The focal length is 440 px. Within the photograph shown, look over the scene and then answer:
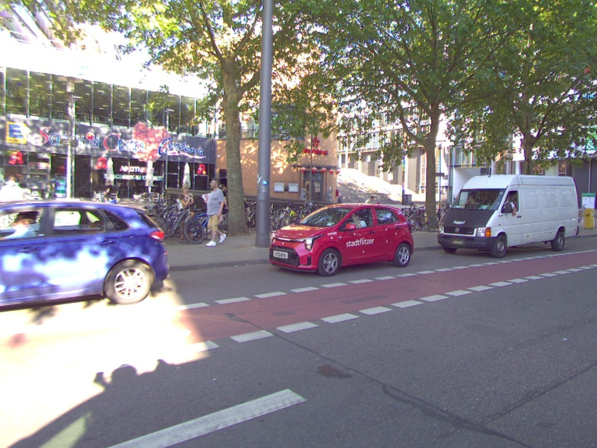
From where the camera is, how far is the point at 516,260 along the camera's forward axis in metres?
11.6

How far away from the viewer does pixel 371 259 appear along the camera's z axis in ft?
32.7

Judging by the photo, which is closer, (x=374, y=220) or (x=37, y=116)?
(x=374, y=220)

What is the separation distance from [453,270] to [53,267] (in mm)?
7684

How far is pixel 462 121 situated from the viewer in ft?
86.0

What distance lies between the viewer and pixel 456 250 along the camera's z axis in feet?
46.0

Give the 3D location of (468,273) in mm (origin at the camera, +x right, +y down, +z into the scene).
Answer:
(3646, 1021, 9409)

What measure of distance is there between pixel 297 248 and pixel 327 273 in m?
0.79

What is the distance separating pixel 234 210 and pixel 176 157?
2785cm

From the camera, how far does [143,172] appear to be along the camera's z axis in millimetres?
40162

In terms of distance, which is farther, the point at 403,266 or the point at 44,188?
the point at 44,188

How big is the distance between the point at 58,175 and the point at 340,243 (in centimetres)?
3454

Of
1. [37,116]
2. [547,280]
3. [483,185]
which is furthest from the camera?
[37,116]

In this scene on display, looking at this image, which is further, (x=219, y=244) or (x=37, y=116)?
(x=37, y=116)

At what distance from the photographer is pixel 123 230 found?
21.6ft

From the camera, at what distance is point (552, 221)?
14598 millimetres

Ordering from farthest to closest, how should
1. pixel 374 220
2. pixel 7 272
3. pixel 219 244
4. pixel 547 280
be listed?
pixel 219 244
pixel 374 220
pixel 547 280
pixel 7 272

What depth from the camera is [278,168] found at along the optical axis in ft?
139

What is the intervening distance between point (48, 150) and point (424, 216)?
3022cm

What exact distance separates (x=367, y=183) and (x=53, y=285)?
64991mm

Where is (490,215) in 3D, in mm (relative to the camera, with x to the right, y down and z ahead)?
(5546, -239, 12606)

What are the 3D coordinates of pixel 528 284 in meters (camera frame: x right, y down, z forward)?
(4.31, 1.08, 8.23)

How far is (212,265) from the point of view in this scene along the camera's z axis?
10.1 metres
